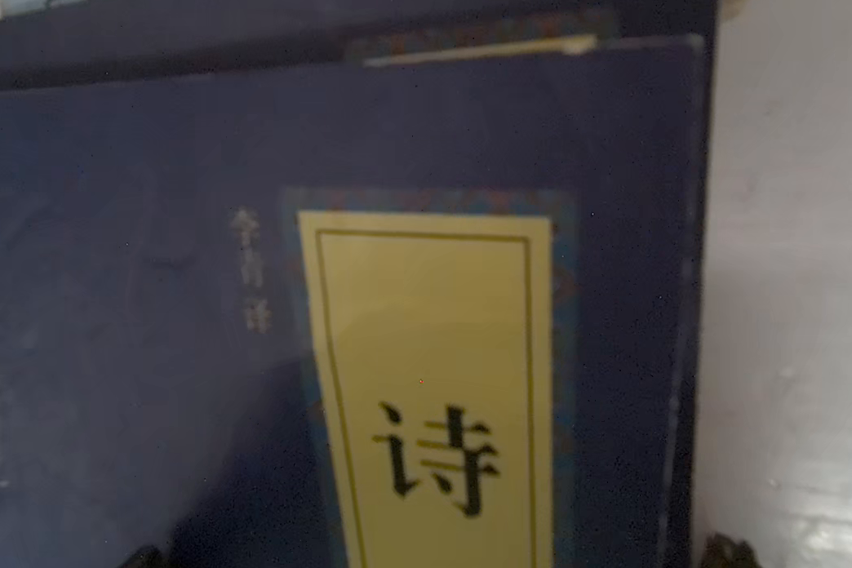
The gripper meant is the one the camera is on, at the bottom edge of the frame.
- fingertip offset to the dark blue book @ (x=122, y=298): left by 51 mm, up by 41 mm, forward by 16 mm
